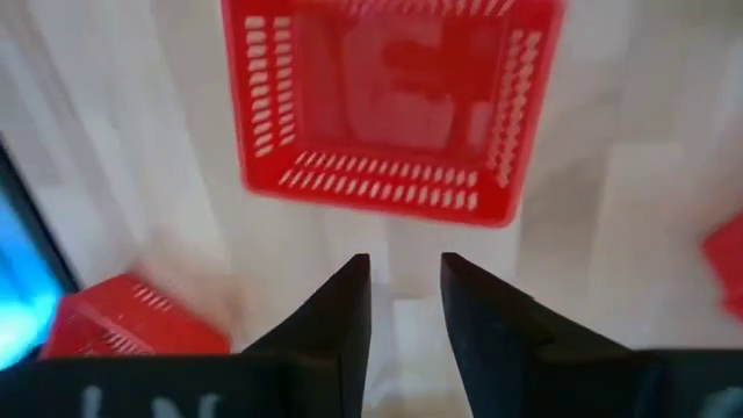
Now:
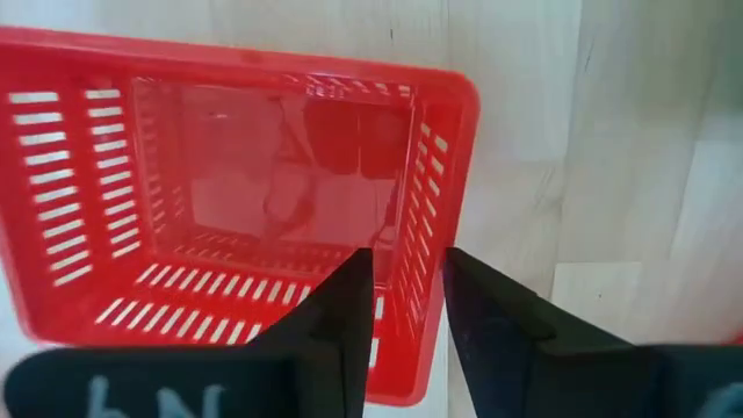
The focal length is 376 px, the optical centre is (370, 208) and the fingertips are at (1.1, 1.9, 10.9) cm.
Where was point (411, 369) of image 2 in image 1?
[506, 206]
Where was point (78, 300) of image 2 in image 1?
[267, 168]
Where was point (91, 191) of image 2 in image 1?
[273, 93]
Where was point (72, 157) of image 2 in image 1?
[267, 66]
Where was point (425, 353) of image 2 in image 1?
[514, 197]
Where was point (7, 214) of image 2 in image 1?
[241, 102]
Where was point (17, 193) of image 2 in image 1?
[244, 90]
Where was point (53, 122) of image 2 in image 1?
[260, 40]
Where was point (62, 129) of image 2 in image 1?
[264, 45]
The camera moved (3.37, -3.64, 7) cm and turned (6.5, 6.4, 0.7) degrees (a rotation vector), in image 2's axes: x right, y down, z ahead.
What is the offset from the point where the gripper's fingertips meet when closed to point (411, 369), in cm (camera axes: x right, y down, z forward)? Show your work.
In image 1: (506, 206)
Lens distortion: small
Without the rotation = (506, 206) rotated by (-6.5, -6.4, -0.7) degrees = (461, 247)
Disparity in y = 247 - 369 = -122 px
Pixels from centre = 247 - 208 = 39 px
Depth = (focal length * move down - pixels from centre * move ahead) / disparity = (376 * (-3.64) - 39 * 7) / (-122) = (-1368.64 - 273) / (-122) = -1641.64 / (-122) = 13.5 cm
Right of the camera = (x - centre x) * depth / focal length = (411 - 370) * 13.5 / 376 = 1.5 cm
Down from the camera = (y - centre y) * depth / focal length = (369 - 208) * 13.5 / 376 = 5.8 cm
From the fingertips = (right, down, depth) - fingertips = (1.5, 5.8, 13.5) - (1.1, 1.9, 10.9) = (0.4, 3.9, 2.6) cm
Between the fingers? no
